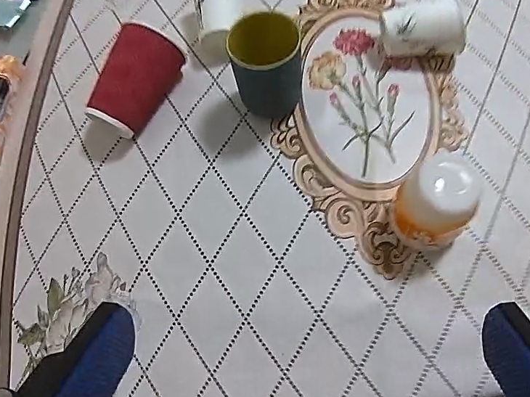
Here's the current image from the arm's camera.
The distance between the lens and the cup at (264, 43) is 0.420 m.
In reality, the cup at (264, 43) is 0.063 m wide.
